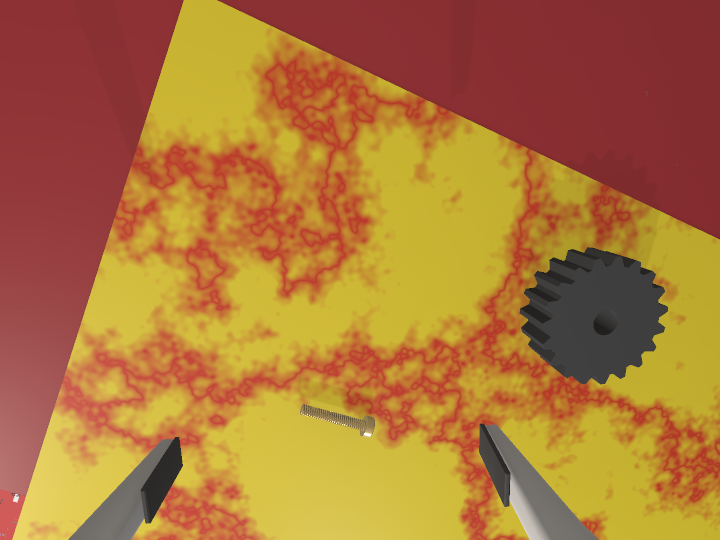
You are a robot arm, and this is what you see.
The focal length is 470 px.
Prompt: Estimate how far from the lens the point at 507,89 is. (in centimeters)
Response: 19.7 cm

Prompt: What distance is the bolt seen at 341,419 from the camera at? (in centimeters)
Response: 21.4 cm

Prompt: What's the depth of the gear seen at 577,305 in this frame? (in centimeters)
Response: 20.1 cm

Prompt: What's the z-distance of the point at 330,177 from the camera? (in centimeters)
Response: 19.4 cm

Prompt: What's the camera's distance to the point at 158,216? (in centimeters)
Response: 18.9 cm

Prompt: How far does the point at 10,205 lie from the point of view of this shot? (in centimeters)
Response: 18.1 cm

